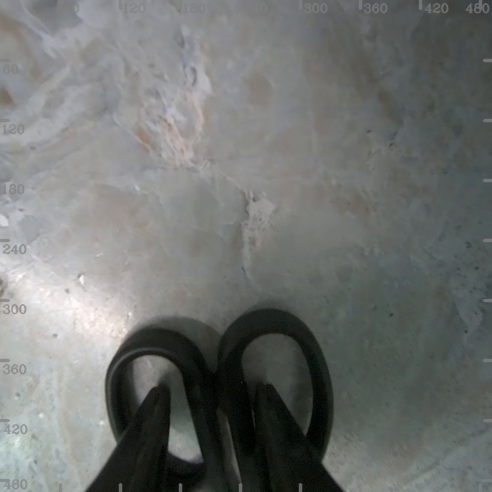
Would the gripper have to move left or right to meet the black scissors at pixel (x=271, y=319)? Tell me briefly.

My answer: right.

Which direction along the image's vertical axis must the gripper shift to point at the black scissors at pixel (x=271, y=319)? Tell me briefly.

That's a move up.

